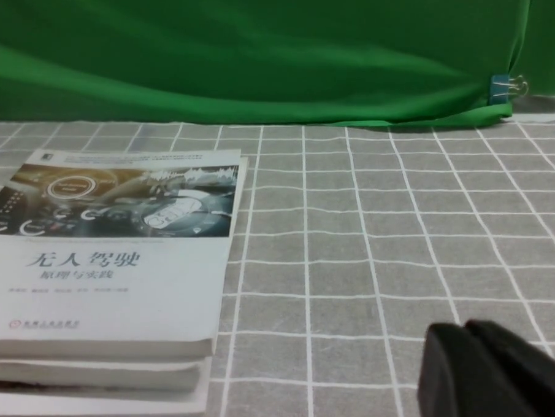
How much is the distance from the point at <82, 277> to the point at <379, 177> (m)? Approximately 0.307m.
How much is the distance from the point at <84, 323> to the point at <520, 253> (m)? Approximately 0.327m.
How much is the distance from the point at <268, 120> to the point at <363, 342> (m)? Approximately 0.371m.
